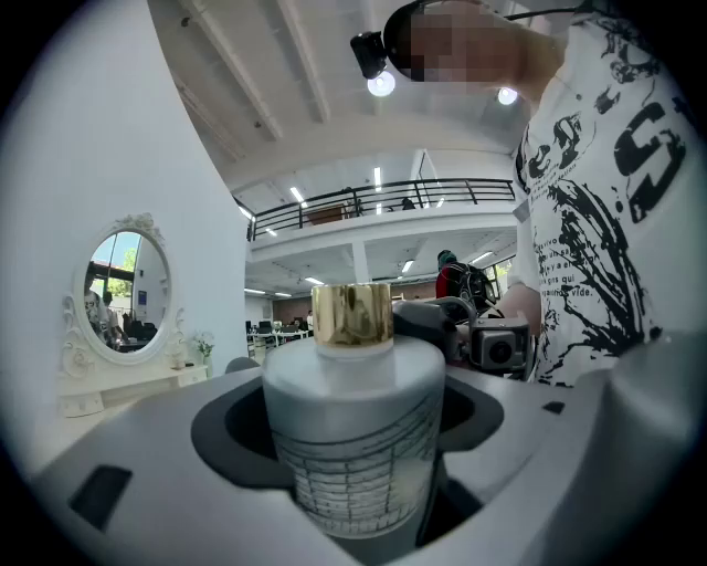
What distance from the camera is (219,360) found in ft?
2.93

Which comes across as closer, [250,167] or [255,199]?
[250,167]

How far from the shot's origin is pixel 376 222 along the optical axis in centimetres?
309.2

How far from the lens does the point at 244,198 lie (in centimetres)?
454.2

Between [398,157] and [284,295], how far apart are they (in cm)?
618.1

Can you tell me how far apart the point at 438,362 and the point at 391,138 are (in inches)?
195.21

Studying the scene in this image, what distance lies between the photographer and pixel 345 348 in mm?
68

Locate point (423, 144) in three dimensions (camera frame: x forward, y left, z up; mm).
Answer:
(3269, -1746, 3459)

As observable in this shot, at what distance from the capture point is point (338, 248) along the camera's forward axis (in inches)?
132.18

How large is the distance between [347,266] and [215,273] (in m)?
3.74

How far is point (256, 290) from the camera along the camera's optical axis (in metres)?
5.43

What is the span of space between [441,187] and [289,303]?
6349mm

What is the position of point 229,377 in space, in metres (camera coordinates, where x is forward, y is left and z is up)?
(0.062, 0.059, -0.045)

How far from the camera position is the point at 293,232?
3330 mm

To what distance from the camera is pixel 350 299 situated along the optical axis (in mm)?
69

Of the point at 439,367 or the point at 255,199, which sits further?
the point at 255,199

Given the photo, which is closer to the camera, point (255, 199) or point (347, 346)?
point (347, 346)

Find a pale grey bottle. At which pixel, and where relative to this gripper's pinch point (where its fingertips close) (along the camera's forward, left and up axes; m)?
[355,432], offset (-0.064, 0.007, 0.002)

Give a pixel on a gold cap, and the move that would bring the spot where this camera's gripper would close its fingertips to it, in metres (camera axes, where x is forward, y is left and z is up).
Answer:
(351, 314), offset (-0.041, 0.009, 0.040)
